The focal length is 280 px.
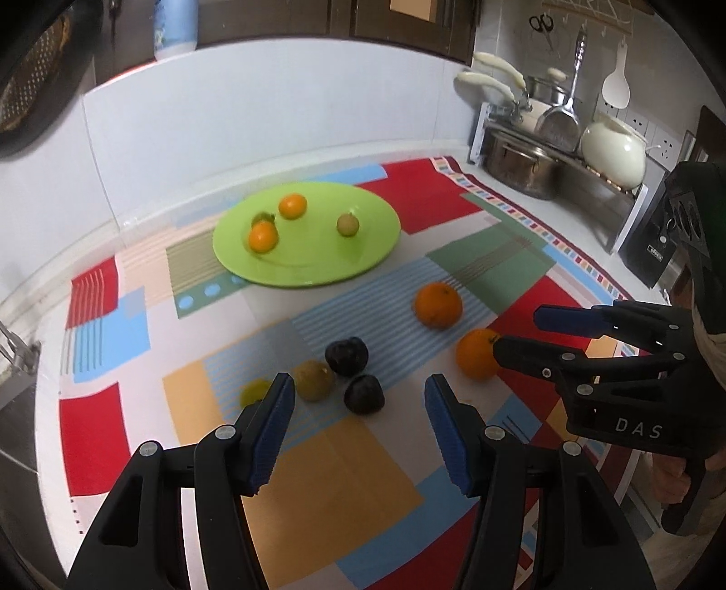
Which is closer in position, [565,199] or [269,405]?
[269,405]

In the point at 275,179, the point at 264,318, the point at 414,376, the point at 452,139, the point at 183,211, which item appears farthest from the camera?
the point at 452,139

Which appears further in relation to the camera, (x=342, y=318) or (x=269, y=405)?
(x=342, y=318)

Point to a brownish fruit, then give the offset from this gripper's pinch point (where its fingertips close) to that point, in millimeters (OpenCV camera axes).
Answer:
[314,379], offset (-30, 12, 46)

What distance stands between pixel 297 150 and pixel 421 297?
0.301 metres

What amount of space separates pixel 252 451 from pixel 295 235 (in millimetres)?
276

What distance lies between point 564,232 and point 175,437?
0.615 meters

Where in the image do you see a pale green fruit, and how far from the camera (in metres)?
(348,224), 0.301 metres

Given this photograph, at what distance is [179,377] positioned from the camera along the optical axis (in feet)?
0.616

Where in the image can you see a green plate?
[372,254]

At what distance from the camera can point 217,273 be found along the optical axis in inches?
10.54

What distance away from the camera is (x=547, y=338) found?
9.32 inches

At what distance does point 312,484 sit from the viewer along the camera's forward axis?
149 millimetres

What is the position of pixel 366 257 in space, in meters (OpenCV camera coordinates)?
(0.007, -0.050, 0.272)

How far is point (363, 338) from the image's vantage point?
22.7 centimetres

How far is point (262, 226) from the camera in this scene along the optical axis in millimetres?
273

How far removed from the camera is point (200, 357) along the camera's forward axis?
0.202 meters

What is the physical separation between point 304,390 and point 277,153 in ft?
1.106

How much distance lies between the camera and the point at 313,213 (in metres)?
0.344

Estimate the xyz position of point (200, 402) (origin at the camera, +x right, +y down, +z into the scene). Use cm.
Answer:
(-12.0, 7.1, 17.7)

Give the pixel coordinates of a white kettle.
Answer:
(612, 149)
